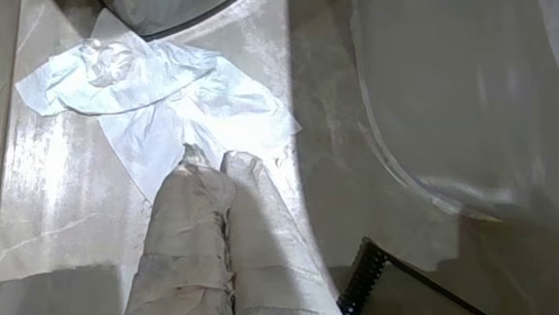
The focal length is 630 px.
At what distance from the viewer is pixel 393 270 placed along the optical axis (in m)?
0.661

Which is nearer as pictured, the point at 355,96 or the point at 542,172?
the point at 542,172

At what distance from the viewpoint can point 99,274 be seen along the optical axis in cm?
59.9

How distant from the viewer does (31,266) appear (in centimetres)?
59.2

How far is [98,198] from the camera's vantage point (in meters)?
0.612

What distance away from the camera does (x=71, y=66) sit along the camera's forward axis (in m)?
0.617

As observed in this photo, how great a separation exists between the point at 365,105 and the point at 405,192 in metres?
0.098

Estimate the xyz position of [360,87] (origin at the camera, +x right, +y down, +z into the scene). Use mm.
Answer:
(78, -69, 681)

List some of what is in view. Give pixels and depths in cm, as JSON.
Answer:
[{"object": "crumpled tissue", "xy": [135, 86], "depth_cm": 62.4}]

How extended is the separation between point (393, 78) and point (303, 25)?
0.108 metres

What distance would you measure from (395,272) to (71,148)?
349mm

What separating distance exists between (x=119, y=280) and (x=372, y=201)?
0.882ft

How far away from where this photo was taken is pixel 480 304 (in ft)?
2.205

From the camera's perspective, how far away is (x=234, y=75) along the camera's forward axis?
0.651 meters

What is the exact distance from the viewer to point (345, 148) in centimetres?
67.0

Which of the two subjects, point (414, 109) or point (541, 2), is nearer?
point (541, 2)

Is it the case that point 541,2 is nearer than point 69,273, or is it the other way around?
point 541,2

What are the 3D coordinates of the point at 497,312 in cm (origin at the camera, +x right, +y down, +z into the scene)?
(21.4, 15.8, 67.4)
